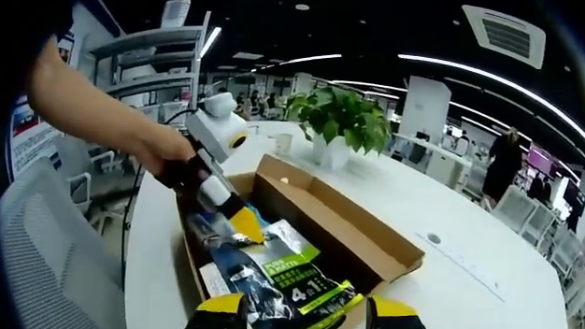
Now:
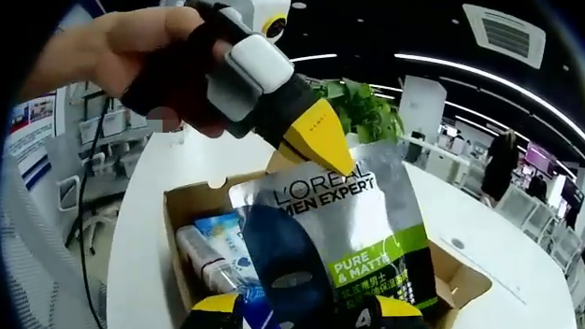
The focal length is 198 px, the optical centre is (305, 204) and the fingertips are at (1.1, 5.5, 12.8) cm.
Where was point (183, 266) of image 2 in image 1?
[189, 241]
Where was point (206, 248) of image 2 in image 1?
[207, 228]
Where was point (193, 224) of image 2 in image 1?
[198, 212]
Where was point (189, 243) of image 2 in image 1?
[194, 224]
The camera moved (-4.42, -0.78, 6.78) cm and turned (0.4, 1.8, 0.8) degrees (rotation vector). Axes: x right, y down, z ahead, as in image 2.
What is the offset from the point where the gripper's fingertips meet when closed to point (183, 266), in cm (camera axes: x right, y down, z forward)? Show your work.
Match in image 1: (189, 241)
Lens distortion: too large to triangulate
Depth ~ 17.7 cm
Right of the camera ~ -13.1 cm
Down from the camera ~ 6.7 cm
From the fingertips = (right, down, depth) - fingertips = (-13.1, 6.7, 17.7) - (1.1, 5.5, 12.8) = (-14.2, 1.2, 4.9) cm
Between the fingers? no
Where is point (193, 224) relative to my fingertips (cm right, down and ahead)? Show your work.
Match in image 1: (198, 212)
Lens distortion: too large to triangulate
Depth ~ 24.1 cm
Right of the camera ~ -15.3 cm
Down from the camera ~ 2.8 cm
From the fingertips = (right, down, depth) - fingertips = (-15.3, 2.8, 24.1) - (1.1, 5.5, 12.8) = (-16.4, -2.7, 11.3) cm
Between the fingers? no
